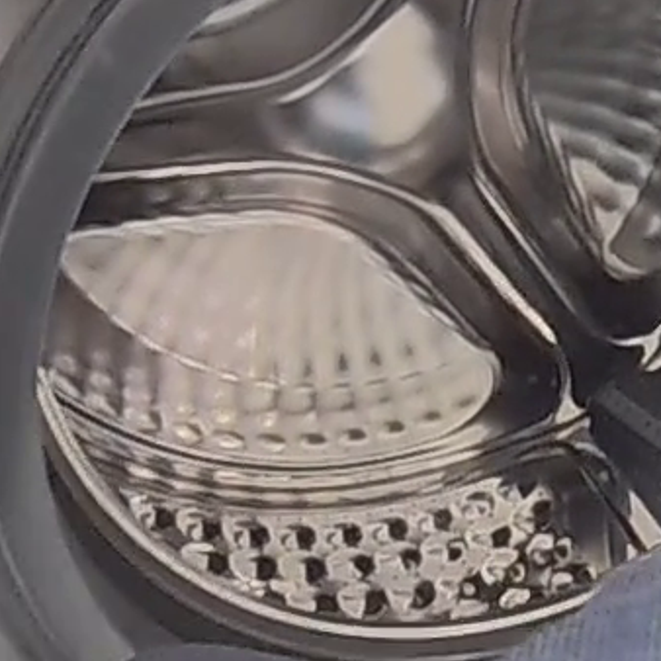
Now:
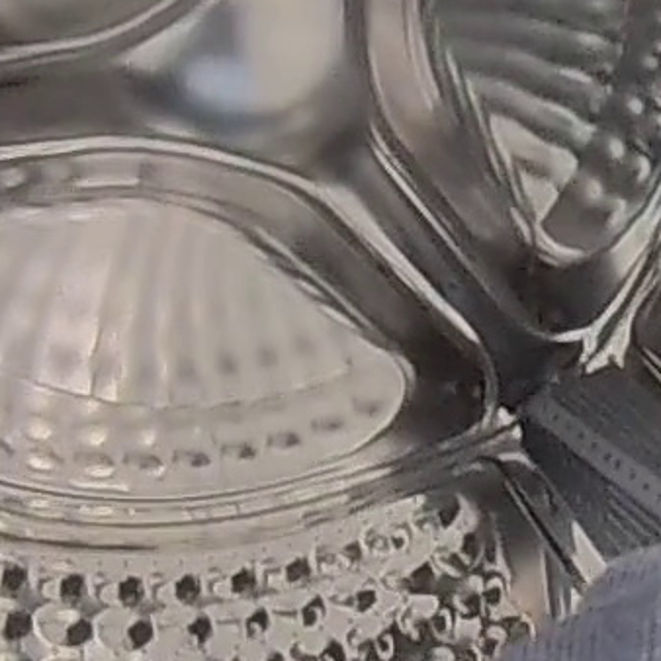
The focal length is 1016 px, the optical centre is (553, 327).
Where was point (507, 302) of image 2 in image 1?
[580, 310]
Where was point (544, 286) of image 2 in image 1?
[611, 298]
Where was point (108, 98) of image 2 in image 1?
[265, 130]
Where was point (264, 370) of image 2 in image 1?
[375, 370]
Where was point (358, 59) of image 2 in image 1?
[462, 106]
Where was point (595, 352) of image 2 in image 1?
[654, 356]
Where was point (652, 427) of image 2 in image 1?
out of view
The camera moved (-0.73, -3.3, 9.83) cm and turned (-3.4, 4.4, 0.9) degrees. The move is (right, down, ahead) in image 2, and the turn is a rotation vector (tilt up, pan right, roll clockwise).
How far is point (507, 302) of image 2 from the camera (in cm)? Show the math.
Same point in image 1: (580, 310)
Lens distortion: small
With the camera's turn undone = (580, 310) rotated by (3.4, -4.4, -0.9) degrees = (501, 250)
Disparity in y = 250 - 302 = -52 px
Pixels from centre = 250 - 327 = -77 px
Depth = (focal length * move down - pixels from centre * move ahead) / disparity = (1016 * (-3.3) - (-77) * 9.83) / (-52) = (-3352.8 - (-756.91)) / (-52) = -2595.89 / (-52) = 49.9 cm
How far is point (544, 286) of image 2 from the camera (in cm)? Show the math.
Same point in image 1: (611, 298)
Lens distortion: small
With the camera's turn undone = (611, 298) rotated by (3.4, -4.4, -0.9) degrees = (532, 237)
Disparity in y = 237 - 286 = -49 px
Pixels from centre = 237 - 327 = -90 px
Depth = (focal length * move down - pixels from centre * move ahead) / disparity = (1016 * (-3.3) - (-90) * 9.83) / (-49) = (-3352.8 - (-884.7)) / (-49) = -2468.1 / (-49) = 50.4 cm
